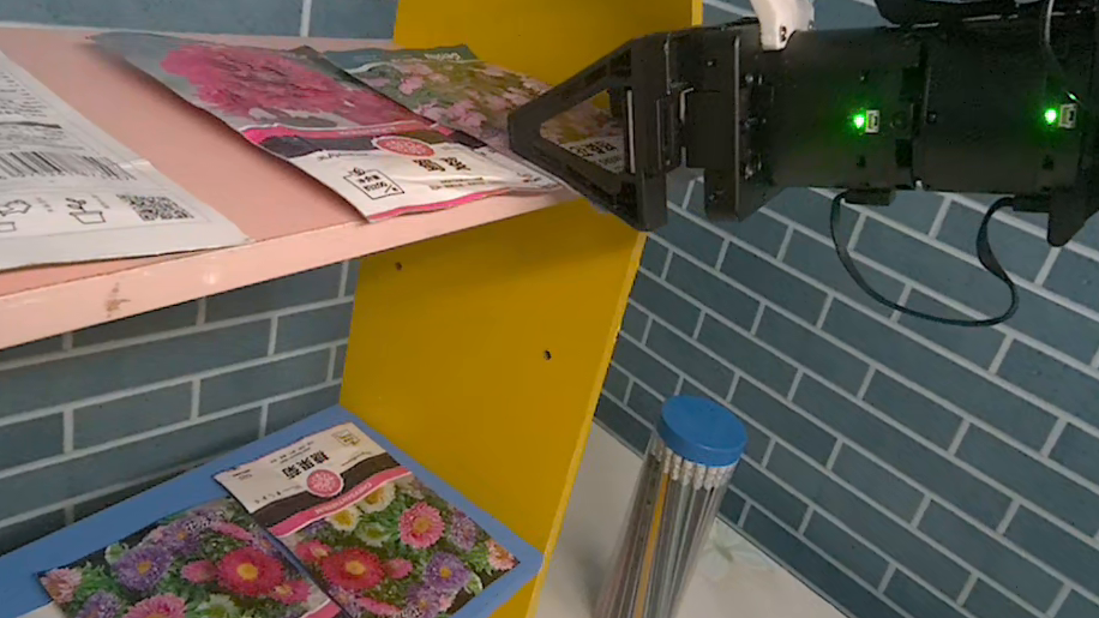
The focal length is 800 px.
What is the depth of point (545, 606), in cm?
69.2
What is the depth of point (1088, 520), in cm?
68.2
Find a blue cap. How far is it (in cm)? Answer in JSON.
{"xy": [702, 430], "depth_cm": 60.4}
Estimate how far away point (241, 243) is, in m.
0.222
